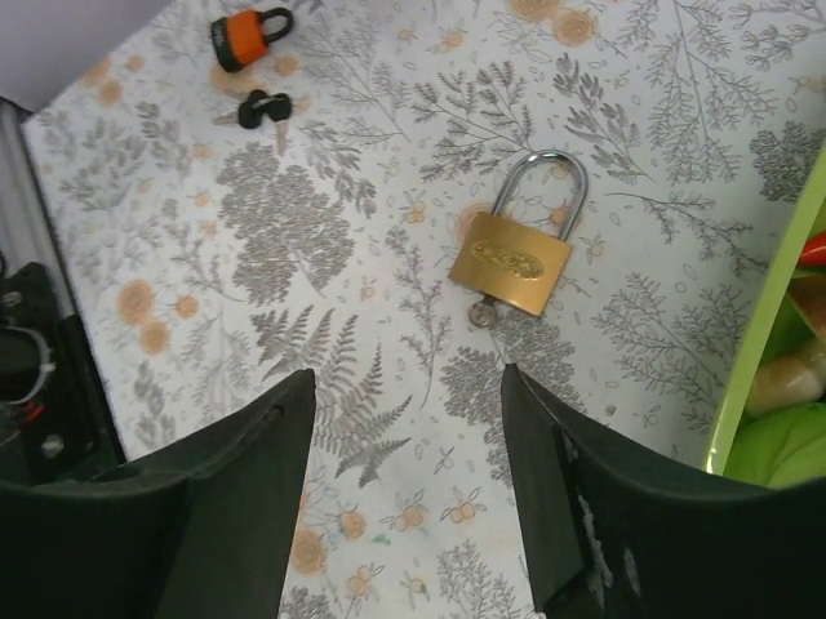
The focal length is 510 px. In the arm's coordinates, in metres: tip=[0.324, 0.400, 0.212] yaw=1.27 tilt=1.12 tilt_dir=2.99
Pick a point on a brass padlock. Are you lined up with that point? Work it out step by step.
Brass padlock: at (513, 259)
Going straight down, the gripper lands at: (498, 410)
Error right in the picture ≈ 0.015 m
Error up in the picture ≈ 0.094 m
Picture right, in the arm's axes = (cos(yaw), sin(yaw)) = (cos(1.27), sin(1.27)) = (0.296, 0.955)
Picture up, in the arm's axes = (-sin(yaw), cos(yaw)) = (-0.955, 0.296)
Move = error right × picture right + error up × picture up = 0.015 × (0.296, 0.955) + 0.094 × (-0.955, 0.296) = (-0.085, 0.042) m
Target = tip + move = (0.324, 0.400) + (-0.085, 0.042) = (0.239, 0.442) m
Distance to move = √((-0.085)² + 0.042²) = 0.095 m
Lined up (within 0.02 m)? 0.095 ≥ 0.02, so no
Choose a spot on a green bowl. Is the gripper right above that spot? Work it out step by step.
Green bowl: at (760, 334)
Going straight down, the gripper lands at: (498, 410)
Error right in the picture ≈ 0.127 m
Error up in the picture ≈ 0.028 m
Picture right, in the arm's axes = (cos(yaw), sin(yaw)) = (cos(1.27), sin(1.27)) = (0.296, 0.955)
Picture up, in the arm's axes = (-sin(yaw), cos(yaw)) = (-0.955, 0.296)
Move = error right × picture right + error up × picture up = 0.127 × (0.296, 0.955) + 0.028 × (-0.955, 0.296) = (0.011, 0.130) m
Target = tip + move = (0.324, 0.400) + (0.011, 0.130) = (0.335, 0.530) m
Distance to move = √(0.011² + 0.130²) = 0.130 m
Lined up (within 0.02 m)? 0.130 ≥ 0.02, so no
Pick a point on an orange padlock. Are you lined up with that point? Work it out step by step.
Orange padlock: at (247, 35)
Going straight down, the gripper lands at: (498, 410)
Error right in the picture ≈ -0.197 m
Error up in the picture ≈ 0.311 m
Picture right, in the arm's axes = (cos(yaw), sin(yaw)) = (cos(1.27), sin(1.27)) = (0.296, 0.955)
Picture up, in the arm's axes = (-sin(yaw), cos(yaw)) = (-0.955, 0.296)
Move = error right × picture right + error up × picture up = -0.197 × (0.296, 0.955) + 0.311 × (-0.955, 0.296) = (-0.355, -0.096) m
Target = tip + move = (0.324, 0.400) + (-0.355, -0.096) = (-0.031, 0.304) m
Distance to move = √((-0.355)² + (-0.096)²) = 0.368 m
Lined up (within 0.02 m)? 0.368 ≥ 0.02, so no
